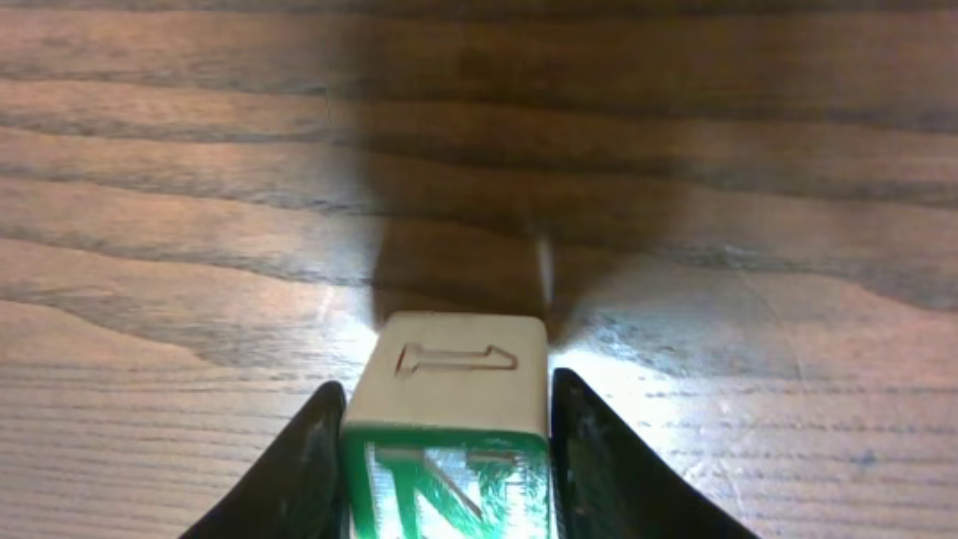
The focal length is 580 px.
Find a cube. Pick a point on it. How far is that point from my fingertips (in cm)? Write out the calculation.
Where the fingertips would meet: pixel (433, 427), depth: about 9.5 cm
Cube: pixel (446, 461), depth: about 8.0 cm
Forward = object depth - fingertip depth = 8.0 - 9.5 = -1.5 cm
Right of the fingertips: about 0.2 cm
Down from the fingertips: about -0.1 cm
Distance = sqrt(forward^2 + right^2 + down^2) = sqrt((-1.5)^2 + 0.2^2 + (-0.1)^2) = 1.5 cm
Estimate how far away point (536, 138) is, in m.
0.09
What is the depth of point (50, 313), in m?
0.12
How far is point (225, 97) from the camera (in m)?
0.10
